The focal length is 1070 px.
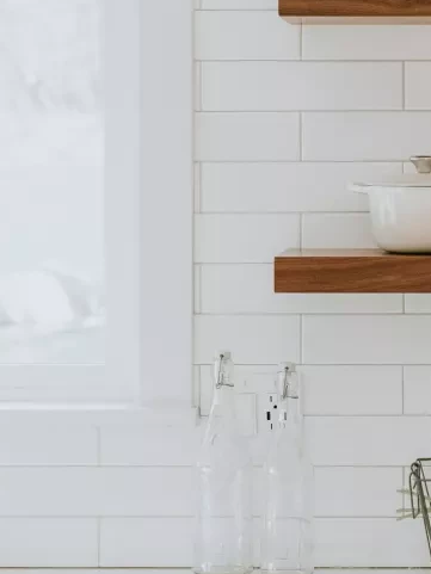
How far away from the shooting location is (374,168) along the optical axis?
5.82 feet

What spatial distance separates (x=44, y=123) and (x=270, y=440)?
67 cm

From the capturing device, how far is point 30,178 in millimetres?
1870

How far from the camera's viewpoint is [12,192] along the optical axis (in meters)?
1.87

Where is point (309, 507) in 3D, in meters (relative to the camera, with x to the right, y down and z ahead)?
(0.15, 0.35, 1.74)

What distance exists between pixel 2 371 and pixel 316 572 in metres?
0.63

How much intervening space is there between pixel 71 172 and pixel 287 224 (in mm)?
392

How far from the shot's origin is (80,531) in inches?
72.1

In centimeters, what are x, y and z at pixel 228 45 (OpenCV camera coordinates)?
(2, -40, 176)

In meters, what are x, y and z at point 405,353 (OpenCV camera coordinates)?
(0.32, 0.11, 1.80)

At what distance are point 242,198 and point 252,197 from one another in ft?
0.05

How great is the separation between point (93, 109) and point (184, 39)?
22 centimetres

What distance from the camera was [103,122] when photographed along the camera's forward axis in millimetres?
1849

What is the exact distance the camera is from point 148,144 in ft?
5.81

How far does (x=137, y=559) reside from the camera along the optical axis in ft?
5.98

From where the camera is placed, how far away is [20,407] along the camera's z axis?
1.83 meters

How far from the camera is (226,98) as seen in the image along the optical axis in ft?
5.80

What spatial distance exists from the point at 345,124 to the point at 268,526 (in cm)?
67
